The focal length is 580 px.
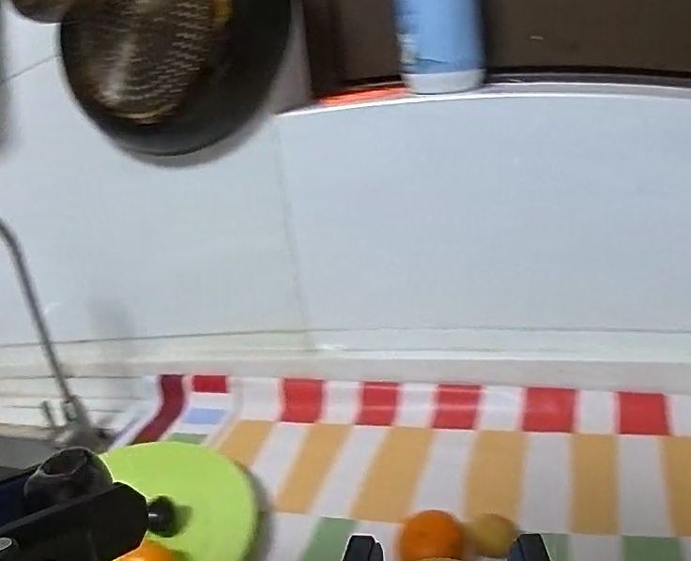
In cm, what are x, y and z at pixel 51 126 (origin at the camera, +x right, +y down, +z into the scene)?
(-29.1, -16.3, 50.6)

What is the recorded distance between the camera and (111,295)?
55.8 cm

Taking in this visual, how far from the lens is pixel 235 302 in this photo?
516 millimetres

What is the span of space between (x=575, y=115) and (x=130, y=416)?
0.478 meters

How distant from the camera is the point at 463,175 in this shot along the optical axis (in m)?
0.416

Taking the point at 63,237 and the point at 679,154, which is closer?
the point at 679,154

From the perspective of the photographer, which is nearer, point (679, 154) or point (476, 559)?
point (476, 559)

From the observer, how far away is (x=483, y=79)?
1.382ft

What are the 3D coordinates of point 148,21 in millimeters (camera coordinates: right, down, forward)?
(-154, -202, 394)

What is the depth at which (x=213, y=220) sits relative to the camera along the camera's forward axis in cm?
49.2

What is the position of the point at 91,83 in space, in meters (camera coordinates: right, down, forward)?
(-0.213, -0.171, 0.431)

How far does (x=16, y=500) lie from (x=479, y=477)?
0.312 metres

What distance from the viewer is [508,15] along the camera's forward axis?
426mm

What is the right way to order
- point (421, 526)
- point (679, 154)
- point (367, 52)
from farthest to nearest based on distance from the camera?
point (367, 52) > point (679, 154) > point (421, 526)

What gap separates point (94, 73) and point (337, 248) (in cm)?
25.6

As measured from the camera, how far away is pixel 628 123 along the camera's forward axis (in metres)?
0.364

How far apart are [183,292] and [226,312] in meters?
0.048

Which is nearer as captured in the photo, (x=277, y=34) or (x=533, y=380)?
(x=277, y=34)

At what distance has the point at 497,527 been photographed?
0.297m

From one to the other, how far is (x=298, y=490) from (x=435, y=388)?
0.462ft

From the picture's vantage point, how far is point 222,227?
19.38 inches

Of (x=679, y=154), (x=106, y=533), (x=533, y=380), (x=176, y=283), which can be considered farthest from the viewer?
(x=176, y=283)

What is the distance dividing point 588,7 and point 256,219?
12.62 inches
